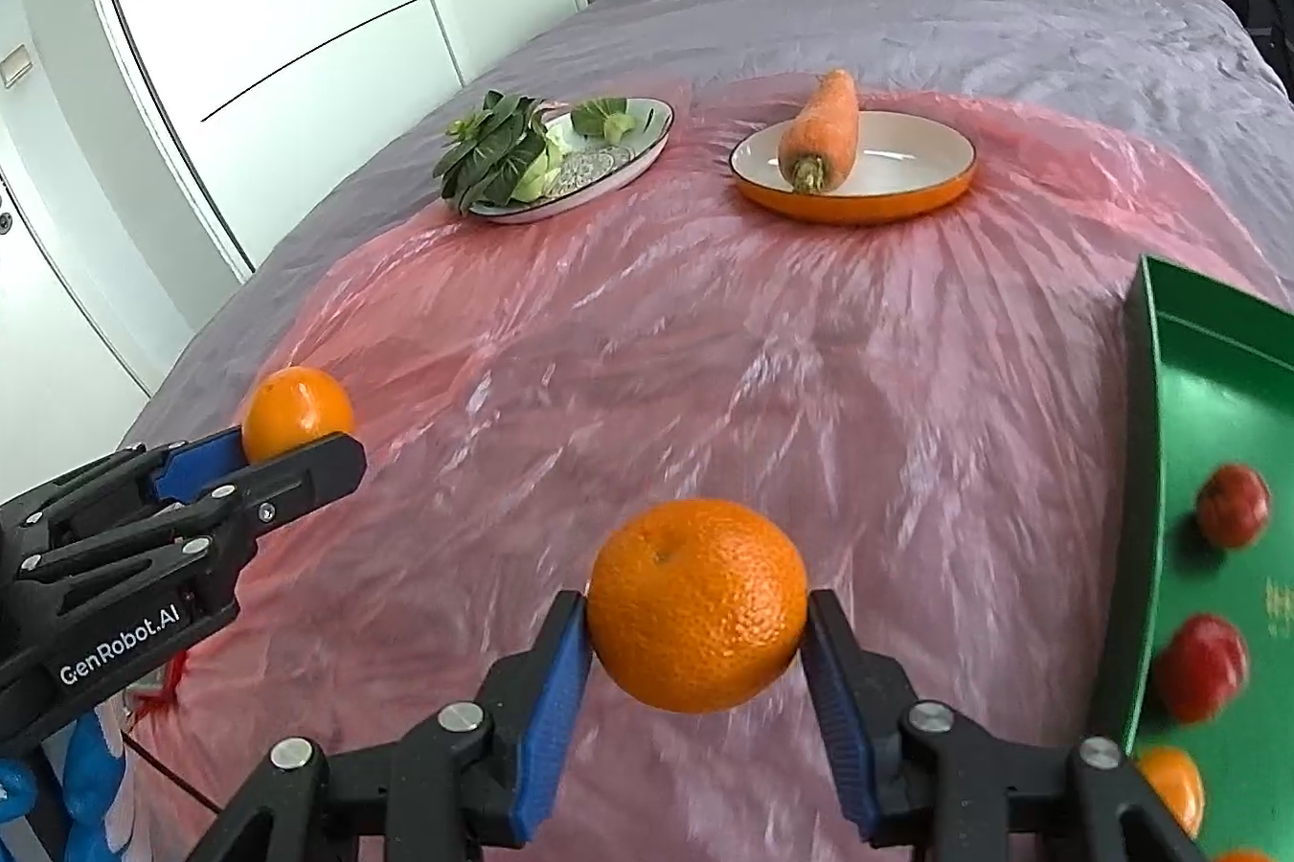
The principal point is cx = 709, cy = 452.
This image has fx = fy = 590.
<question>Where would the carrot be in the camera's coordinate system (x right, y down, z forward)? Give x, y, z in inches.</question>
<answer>3.0, -7.4, 12.6</answer>
